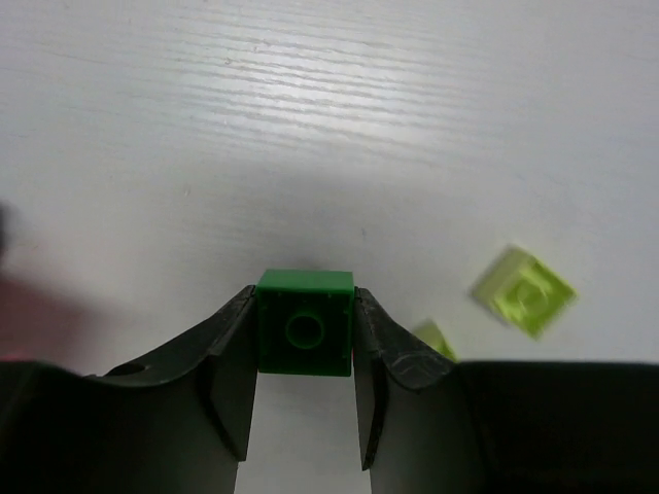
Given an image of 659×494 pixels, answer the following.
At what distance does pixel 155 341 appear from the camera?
21.9cm

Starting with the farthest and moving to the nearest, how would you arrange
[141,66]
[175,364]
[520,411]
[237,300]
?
[141,66] > [237,300] > [175,364] > [520,411]

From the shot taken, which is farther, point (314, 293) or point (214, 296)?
point (214, 296)

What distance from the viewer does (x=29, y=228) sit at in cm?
20.4

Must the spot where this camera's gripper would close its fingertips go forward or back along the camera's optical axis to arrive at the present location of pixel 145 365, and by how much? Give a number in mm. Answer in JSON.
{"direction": "back", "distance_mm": 74}

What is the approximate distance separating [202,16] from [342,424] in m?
0.223

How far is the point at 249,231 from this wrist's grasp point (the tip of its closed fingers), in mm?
70

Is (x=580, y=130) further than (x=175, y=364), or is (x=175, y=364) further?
(x=580, y=130)

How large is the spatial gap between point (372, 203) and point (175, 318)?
0.396ft

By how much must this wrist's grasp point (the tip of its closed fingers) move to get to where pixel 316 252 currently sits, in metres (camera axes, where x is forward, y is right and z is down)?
(0.059, 0.003, -0.016)

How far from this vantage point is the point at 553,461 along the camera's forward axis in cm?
2.9

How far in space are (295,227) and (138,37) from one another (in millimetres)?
114

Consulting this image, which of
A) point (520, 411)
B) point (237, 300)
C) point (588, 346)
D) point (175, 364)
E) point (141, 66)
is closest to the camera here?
point (520, 411)

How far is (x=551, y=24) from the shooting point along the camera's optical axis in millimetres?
184

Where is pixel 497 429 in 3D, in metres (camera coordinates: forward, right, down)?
(0.032, 0.014, 0.014)

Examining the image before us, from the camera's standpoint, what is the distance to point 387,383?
2.66 inches

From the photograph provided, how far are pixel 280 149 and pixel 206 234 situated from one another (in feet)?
0.187

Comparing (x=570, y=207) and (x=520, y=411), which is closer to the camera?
(x=520, y=411)

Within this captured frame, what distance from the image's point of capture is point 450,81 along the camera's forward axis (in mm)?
190

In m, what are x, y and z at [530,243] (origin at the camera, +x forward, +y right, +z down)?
(0.208, 0.108, -0.004)

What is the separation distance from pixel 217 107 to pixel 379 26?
84 mm

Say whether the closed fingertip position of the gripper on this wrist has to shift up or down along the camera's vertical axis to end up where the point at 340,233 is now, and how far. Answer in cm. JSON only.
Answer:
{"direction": "up", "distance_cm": 2.6}

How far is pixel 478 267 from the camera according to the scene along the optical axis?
0.211m

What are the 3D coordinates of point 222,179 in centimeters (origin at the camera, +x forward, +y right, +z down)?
(20.0, -4.9, -3.5)

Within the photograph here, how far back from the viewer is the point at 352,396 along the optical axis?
228 millimetres

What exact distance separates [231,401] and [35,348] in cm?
18.4

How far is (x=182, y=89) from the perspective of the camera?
19.0cm
